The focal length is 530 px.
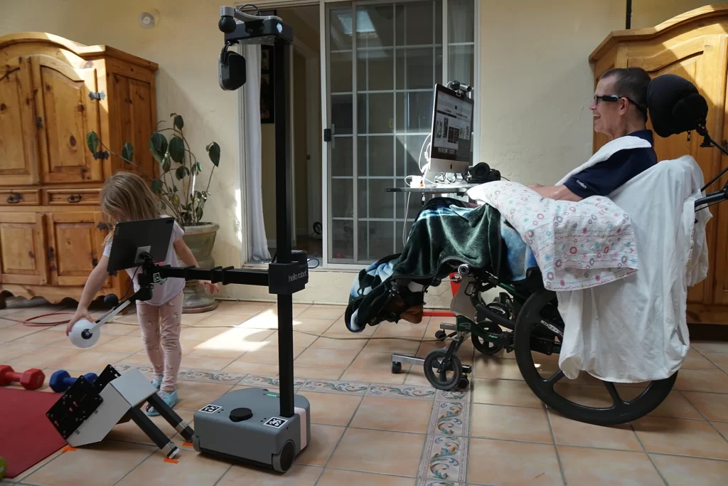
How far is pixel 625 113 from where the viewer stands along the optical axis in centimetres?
200

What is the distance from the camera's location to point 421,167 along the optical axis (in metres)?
3.72

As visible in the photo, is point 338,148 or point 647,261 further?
point 338,148

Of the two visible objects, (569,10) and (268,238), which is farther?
(268,238)

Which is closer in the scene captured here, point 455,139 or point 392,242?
point 455,139

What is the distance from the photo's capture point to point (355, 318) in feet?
7.56

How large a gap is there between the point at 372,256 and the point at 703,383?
2.20 m

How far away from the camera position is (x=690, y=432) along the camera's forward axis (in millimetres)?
1830

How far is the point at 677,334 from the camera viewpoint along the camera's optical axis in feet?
5.85

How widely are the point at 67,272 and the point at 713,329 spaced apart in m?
4.07

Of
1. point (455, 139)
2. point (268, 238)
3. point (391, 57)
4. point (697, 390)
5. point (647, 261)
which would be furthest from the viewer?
point (268, 238)

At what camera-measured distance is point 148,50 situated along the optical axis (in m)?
3.96

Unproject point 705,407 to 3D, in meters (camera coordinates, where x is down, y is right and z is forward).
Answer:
(0.63, 1.31, 2.04)

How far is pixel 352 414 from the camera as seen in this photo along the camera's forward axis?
198cm

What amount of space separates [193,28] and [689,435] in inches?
151

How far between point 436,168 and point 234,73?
166 cm

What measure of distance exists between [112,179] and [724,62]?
2.91 m

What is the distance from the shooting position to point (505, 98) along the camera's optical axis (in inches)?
136

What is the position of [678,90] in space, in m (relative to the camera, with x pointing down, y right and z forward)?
(-0.52, 1.08, 1.82)

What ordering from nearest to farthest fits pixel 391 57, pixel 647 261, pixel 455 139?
pixel 647 261, pixel 455 139, pixel 391 57

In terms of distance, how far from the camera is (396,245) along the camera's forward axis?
385 centimetres

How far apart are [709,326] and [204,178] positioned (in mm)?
3480

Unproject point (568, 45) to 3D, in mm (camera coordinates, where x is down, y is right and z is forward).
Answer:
(-1238, 1280, 3328)
